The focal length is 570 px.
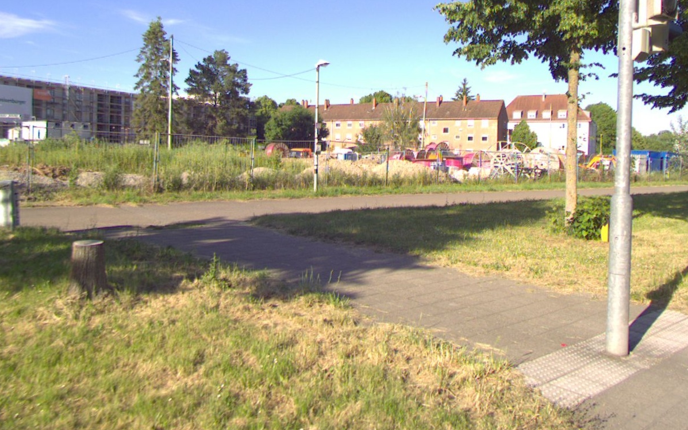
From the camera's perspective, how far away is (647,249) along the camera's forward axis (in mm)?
10061

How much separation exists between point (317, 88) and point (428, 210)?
21.1ft

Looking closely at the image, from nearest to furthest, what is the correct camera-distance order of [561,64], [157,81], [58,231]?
[58,231], [561,64], [157,81]

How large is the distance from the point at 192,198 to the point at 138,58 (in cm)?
6610

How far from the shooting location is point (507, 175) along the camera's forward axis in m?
31.0

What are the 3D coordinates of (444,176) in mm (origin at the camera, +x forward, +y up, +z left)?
(27303, 1779, -4711)

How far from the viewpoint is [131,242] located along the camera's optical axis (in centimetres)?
826

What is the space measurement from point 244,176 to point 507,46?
1032cm

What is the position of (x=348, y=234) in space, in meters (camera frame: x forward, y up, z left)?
(10.16, -0.32, -0.06)

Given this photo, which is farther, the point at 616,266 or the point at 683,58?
the point at 683,58

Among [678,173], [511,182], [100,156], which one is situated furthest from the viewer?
[678,173]

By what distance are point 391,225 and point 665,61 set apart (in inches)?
613

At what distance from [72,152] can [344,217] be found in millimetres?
14002

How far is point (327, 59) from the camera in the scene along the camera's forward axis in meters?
19.1

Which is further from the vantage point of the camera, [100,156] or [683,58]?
[100,156]

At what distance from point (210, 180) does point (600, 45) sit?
12.1 m

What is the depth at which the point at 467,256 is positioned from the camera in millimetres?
8410

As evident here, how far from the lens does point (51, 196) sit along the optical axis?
15.1 meters

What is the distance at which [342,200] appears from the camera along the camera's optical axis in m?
17.8

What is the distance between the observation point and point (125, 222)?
36.9 feet

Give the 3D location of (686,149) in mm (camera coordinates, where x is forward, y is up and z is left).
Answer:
(48944, 5355, -28606)

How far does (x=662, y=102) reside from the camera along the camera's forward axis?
20.7 metres

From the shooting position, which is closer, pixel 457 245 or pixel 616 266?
pixel 616 266
